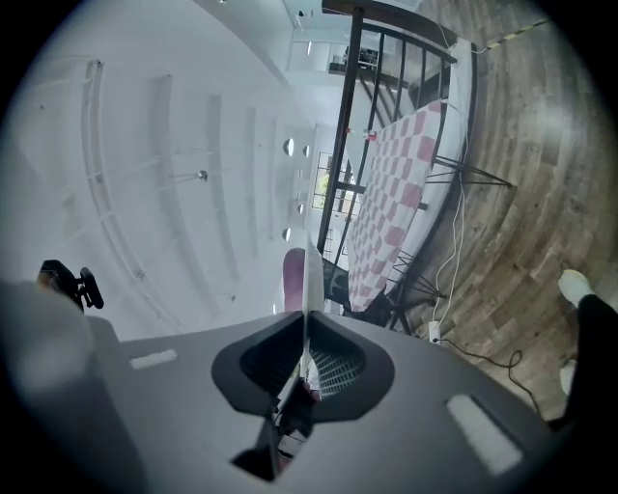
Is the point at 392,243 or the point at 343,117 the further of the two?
the point at 343,117

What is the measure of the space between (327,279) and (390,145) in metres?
1.248

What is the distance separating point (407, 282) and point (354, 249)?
2.536 feet

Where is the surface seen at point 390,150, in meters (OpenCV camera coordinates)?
(0.429, -0.495, 0.645)

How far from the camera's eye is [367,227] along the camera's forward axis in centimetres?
90.4

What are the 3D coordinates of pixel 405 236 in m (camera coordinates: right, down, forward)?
(0.418, -0.031, 0.578)

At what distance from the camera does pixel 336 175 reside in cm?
110.7

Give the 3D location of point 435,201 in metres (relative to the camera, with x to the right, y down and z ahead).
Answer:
(1.121, -0.383, 1.051)

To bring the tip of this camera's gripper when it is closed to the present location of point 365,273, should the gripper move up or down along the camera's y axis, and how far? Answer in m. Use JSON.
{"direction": "down", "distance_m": 0.116}

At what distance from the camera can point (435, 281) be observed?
1.021 m

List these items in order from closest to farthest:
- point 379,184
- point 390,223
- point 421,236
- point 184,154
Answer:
point 390,223, point 379,184, point 421,236, point 184,154

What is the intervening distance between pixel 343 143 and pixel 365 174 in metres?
0.323

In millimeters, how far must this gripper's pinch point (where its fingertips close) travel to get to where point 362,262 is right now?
849

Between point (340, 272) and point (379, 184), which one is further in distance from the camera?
point (340, 272)

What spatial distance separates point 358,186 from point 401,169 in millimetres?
647

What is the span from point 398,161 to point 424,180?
191mm

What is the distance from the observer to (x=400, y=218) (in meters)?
0.543

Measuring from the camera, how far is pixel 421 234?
120.7cm

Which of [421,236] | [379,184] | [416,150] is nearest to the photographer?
[416,150]

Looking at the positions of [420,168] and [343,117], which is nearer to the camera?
[420,168]

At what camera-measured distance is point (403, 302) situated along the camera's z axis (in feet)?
4.268

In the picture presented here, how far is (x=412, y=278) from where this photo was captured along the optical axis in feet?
4.305

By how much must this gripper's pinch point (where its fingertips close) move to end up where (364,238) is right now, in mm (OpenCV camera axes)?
(368, -86, 826)

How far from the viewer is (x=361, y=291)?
79.7 cm

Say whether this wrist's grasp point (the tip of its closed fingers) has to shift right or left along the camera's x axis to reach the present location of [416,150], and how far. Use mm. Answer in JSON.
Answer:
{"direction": "right", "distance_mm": 399}

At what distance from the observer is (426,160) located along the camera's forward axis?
0.402m

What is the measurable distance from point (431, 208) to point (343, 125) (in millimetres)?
1041
